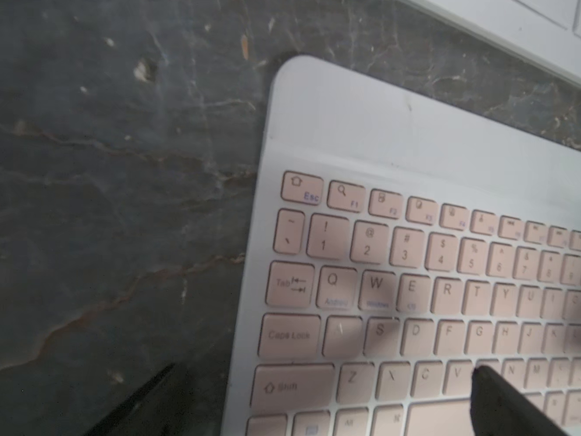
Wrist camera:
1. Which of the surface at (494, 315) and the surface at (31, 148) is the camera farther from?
Of the surface at (494, 315) and the surface at (31, 148), the one farther from the camera is the surface at (494, 315).
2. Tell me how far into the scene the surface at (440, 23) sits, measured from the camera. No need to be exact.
Along the camera's viewing axis, the surface at (440, 23) is 111 mm out.
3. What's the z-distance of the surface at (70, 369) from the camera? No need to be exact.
Seen from the camera, the surface at (70, 369) lies at a depth of 95 mm.
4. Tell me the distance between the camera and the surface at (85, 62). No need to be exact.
The surface at (85, 62) has a depth from the camera of 89 mm.
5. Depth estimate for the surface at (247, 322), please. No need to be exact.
The camera is separated from the surface at (247, 322) by 105 mm.
